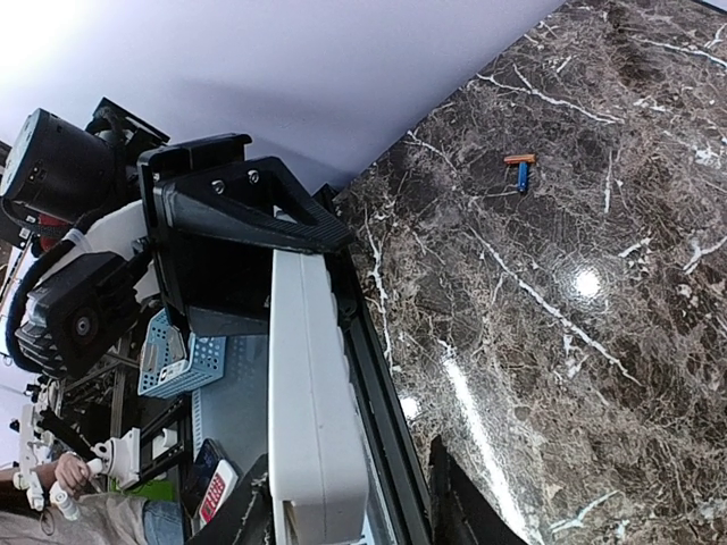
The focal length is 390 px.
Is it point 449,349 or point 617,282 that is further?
point 449,349

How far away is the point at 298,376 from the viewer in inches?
3.61

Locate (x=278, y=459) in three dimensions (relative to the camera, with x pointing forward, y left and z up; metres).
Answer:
(0.071, 0.015, -0.037)

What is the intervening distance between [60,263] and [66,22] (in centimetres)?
57.2

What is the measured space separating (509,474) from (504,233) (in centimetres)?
27.2

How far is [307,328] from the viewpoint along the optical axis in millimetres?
108

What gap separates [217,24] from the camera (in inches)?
19.30

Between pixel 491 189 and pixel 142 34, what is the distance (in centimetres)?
57.1

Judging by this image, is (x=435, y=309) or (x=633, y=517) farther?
(x=435, y=309)

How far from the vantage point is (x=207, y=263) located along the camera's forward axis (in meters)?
0.18

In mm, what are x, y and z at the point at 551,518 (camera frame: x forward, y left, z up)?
(277, -182, -224)

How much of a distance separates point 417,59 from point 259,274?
56.5cm

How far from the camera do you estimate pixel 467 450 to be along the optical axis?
365 mm

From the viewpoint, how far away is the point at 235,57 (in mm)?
536

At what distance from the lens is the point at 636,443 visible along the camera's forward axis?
0.26 meters

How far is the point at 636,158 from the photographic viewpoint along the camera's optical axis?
13.69 inches

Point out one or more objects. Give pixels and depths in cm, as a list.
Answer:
- batteries (520, 167): 44.9 cm

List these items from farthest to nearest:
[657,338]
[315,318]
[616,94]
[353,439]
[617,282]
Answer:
[616,94] → [617,282] → [657,338] → [315,318] → [353,439]
